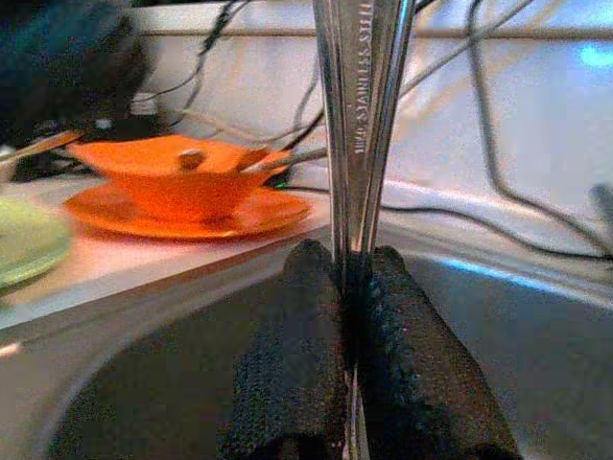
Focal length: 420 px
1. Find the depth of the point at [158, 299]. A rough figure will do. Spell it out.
Ten inches.
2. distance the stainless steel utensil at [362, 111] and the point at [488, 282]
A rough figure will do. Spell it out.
Thirteen inches.
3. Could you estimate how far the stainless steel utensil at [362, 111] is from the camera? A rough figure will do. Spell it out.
Three inches.
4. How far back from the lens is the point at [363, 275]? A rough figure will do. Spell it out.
Three inches.
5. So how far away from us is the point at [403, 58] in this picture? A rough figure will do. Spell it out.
Three inches.
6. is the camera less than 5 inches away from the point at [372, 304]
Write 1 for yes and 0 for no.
1
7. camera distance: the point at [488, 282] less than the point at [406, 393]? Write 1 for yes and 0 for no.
0
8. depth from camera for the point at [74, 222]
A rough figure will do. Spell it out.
Fourteen inches.
